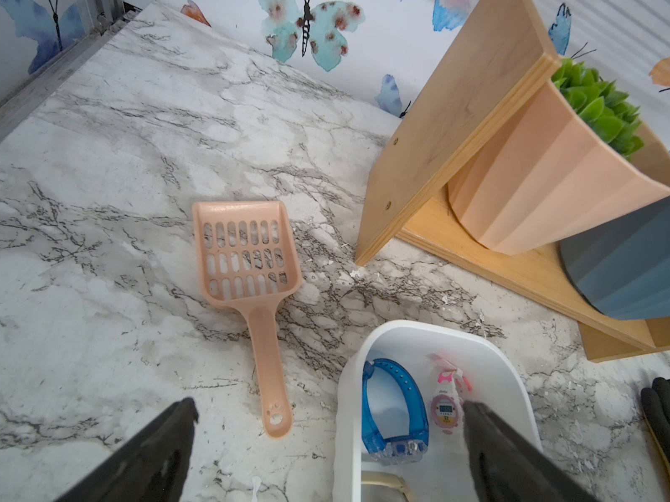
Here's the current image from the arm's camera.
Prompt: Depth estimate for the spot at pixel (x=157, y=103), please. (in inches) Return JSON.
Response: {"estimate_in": 12.5}

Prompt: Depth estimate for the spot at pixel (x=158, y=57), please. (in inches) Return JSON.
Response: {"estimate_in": 13.7}

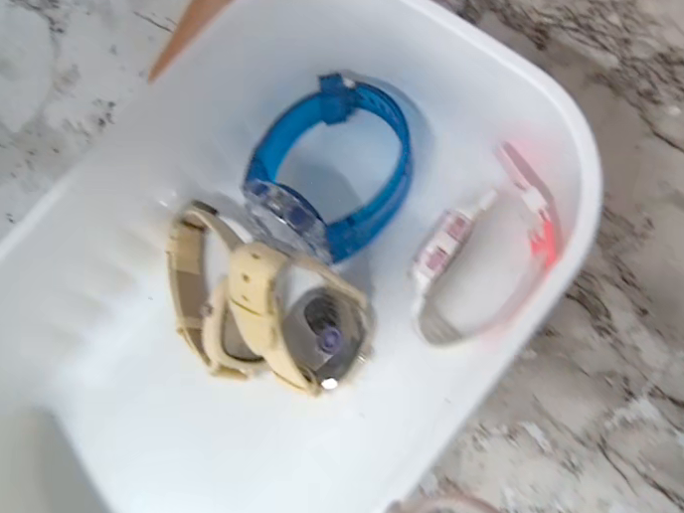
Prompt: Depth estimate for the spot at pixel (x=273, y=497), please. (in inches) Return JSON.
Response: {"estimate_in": 10.0}

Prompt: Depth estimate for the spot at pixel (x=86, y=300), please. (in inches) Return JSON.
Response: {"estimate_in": 11.2}

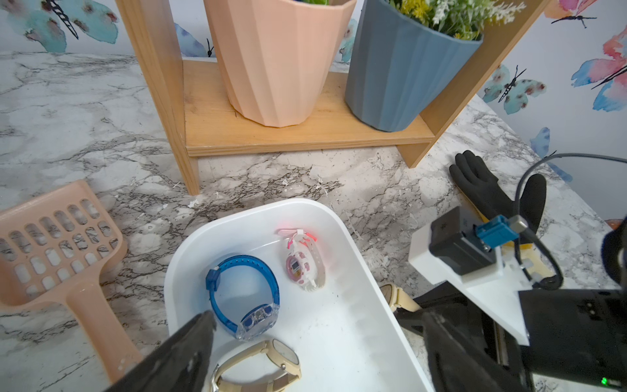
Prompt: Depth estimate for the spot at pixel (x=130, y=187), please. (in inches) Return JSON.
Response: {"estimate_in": 10.4}

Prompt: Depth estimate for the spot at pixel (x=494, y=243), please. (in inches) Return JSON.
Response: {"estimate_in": 5.3}

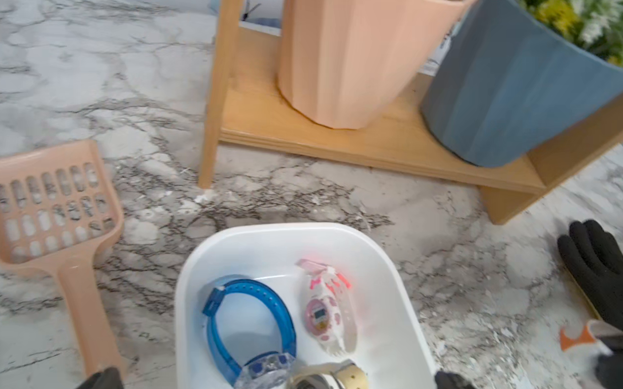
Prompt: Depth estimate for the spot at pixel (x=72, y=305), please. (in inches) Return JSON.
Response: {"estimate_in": 8.1}

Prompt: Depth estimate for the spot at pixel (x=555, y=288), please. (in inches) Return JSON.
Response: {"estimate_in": 16.2}

